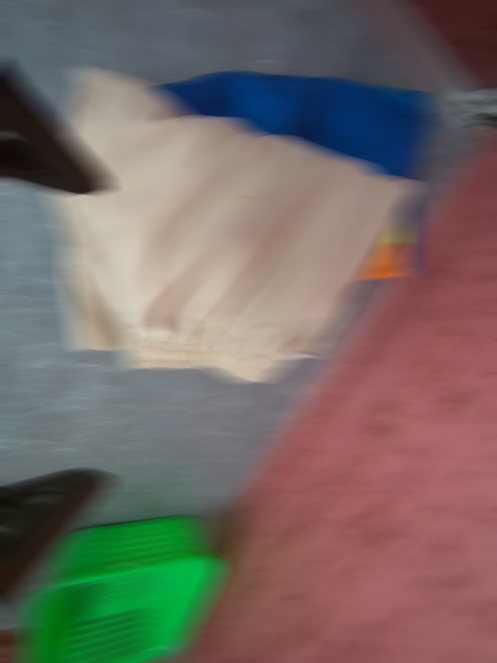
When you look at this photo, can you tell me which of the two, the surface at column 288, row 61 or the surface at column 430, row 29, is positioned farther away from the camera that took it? the surface at column 430, row 29
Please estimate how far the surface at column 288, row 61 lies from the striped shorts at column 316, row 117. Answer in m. 0.060 m
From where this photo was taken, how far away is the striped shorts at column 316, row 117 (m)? 0.274 m
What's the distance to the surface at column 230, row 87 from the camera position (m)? 0.252 m
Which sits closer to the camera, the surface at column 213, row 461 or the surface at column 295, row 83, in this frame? the surface at column 295, row 83
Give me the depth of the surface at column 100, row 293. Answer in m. 0.303 m
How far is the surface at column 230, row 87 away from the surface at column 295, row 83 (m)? 0.059 m
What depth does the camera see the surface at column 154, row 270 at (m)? 0.238 m
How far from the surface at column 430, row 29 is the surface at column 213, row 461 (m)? 0.680 m
